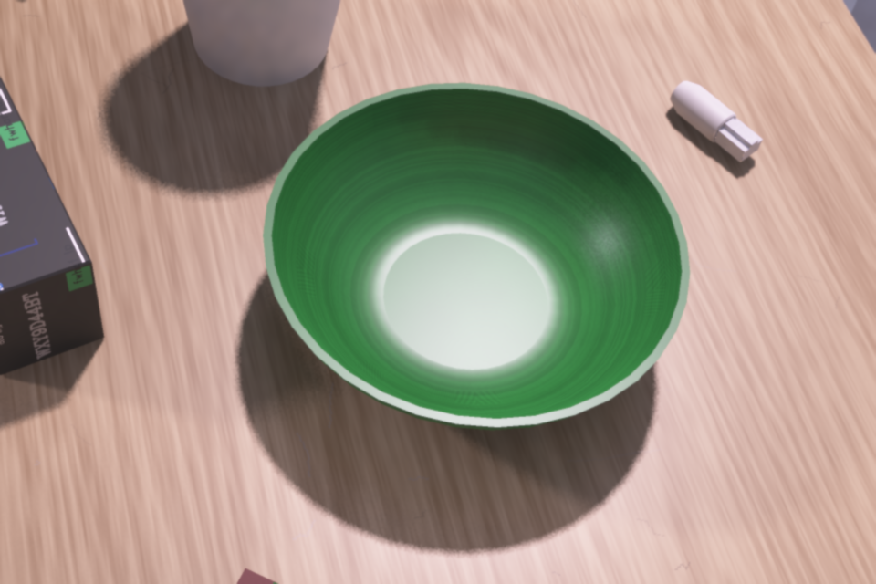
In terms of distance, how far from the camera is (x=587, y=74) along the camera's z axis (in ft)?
1.947

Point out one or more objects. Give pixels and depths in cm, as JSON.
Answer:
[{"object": "plug", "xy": [714, 120], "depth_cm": 56.8}]

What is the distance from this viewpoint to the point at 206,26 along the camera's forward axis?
0.544 meters

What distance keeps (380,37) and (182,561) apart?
25.4 centimetres

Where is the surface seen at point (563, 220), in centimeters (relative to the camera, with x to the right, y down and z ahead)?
(4.9, -2.8, 53.0)

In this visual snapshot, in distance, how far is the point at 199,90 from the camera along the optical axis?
0.564 m

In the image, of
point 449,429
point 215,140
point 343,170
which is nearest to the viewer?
point 449,429

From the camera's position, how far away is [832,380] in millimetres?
514

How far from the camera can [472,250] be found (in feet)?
1.725

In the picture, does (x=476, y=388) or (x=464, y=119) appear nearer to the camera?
(x=476, y=388)

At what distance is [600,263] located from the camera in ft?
1.700

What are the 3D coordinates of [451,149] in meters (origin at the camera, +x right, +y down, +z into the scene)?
(0.005, -0.056, 0.533)

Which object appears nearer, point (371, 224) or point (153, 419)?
point (153, 419)

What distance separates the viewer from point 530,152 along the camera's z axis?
533 mm

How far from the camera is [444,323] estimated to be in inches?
19.87

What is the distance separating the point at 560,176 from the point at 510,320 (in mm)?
63

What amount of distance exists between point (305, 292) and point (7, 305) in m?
0.101

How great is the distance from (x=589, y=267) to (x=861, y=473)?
0.407 ft
